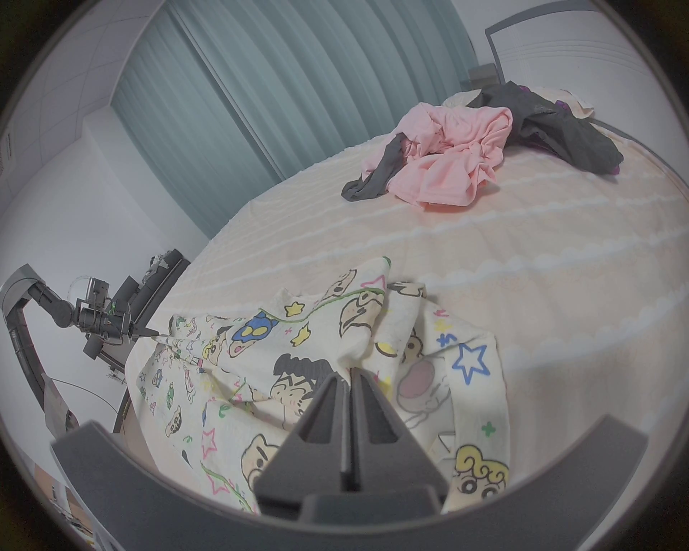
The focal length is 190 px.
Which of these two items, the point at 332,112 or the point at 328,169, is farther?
the point at 332,112

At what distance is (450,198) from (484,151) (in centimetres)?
17.1

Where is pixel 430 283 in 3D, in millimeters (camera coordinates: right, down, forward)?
(78, 7, 159)

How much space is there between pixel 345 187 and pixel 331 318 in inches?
14.29

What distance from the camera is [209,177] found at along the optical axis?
1526mm

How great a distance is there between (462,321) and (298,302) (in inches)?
6.29

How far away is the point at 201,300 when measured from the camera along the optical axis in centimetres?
39.5

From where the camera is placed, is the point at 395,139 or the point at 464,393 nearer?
the point at 464,393

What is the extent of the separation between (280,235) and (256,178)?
151.3 centimetres

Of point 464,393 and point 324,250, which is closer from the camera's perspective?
point 464,393

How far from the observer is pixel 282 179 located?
149.5 cm

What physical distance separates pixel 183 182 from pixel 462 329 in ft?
8.731

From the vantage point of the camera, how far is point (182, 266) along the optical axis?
182.7 centimetres

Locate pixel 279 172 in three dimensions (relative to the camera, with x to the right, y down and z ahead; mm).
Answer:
(-562, -905, 1452)

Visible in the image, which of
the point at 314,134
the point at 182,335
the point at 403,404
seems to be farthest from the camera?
the point at 314,134

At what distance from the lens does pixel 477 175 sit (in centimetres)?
18.8

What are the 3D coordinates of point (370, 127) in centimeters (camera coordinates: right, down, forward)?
(19.3, -105.1, 110.5)

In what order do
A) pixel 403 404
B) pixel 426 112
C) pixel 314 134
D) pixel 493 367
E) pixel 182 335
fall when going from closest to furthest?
pixel 493 367 → pixel 403 404 → pixel 426 112 → pixel 182 335 → pixel 314 134

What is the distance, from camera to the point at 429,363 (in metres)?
0.117

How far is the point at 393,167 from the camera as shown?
30.7cm

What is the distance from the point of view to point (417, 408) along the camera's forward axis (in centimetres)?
10.2

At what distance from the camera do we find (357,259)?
0.226 metres

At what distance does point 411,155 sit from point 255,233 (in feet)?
1.592
